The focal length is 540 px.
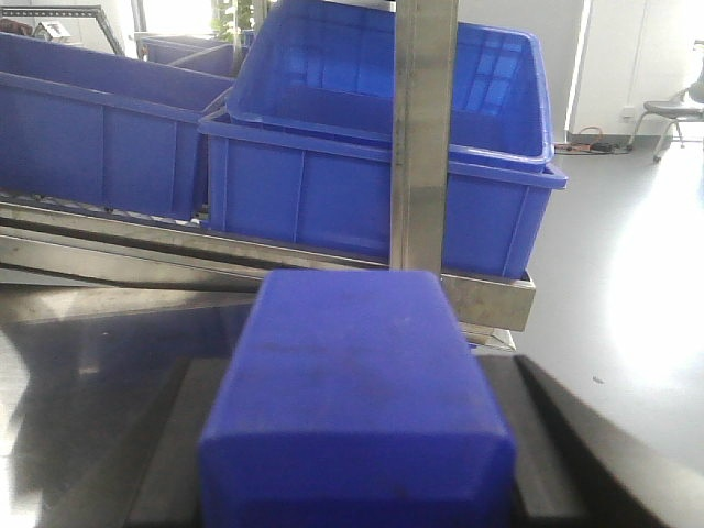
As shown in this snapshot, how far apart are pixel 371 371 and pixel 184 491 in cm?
3.1

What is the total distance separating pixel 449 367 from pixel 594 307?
2406 mm

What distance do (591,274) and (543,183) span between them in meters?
2.10

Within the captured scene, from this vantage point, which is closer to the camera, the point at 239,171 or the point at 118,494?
the point at 118,494

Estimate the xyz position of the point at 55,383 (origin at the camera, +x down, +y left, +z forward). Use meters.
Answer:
(0.129, 0.278, 0.516)

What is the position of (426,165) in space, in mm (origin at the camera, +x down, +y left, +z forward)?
(-92, -85, 625)

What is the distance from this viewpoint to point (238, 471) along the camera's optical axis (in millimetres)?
71

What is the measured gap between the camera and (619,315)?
220.4cm

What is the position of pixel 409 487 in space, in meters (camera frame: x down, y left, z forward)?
(0.032, -0.008, 0.073)

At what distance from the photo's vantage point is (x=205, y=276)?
2.334 feet

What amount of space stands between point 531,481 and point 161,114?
760 millimetres

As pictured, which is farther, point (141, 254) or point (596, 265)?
point (596, 265)

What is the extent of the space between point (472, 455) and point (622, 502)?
1.8 centimetres

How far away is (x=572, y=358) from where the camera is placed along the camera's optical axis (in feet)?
6.32

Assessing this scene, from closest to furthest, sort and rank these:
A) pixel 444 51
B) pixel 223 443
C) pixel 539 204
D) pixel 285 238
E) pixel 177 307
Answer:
pixel 223 443
pixel 444 51
pixel 177 307
pixel 539 204
pixel 285 238

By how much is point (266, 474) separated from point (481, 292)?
67.8 cm

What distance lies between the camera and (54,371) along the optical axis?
53.4cm

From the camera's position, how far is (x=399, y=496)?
2.88 inches

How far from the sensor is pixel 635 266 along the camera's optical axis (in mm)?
2632

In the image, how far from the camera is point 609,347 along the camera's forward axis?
1.99 m

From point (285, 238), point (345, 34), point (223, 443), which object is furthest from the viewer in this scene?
point (345, 34)

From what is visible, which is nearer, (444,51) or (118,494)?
(118,494)

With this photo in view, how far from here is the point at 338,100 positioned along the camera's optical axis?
3.138ft
